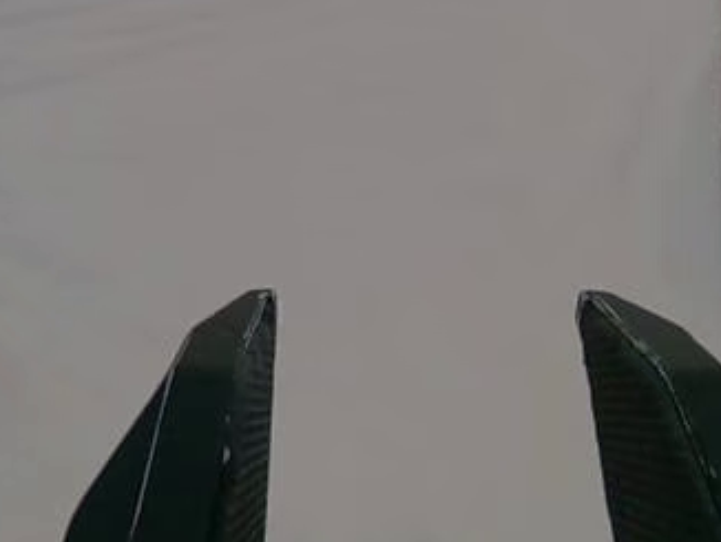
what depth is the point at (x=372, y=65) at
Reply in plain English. The camera is 58.8 cm from the point at (x=372, y=65).
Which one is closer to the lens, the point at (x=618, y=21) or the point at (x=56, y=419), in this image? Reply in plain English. I'd say the point at (x=56, y=419).
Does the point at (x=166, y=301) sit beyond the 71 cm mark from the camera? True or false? False
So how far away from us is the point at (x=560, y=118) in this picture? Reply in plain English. Around 56.0 cm.
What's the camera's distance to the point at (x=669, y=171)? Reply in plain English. The depth is 53.2 cm.
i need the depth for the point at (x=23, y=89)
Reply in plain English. I'd say 56.0 cm.
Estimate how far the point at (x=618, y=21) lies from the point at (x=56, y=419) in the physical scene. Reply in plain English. ~45.3 cm
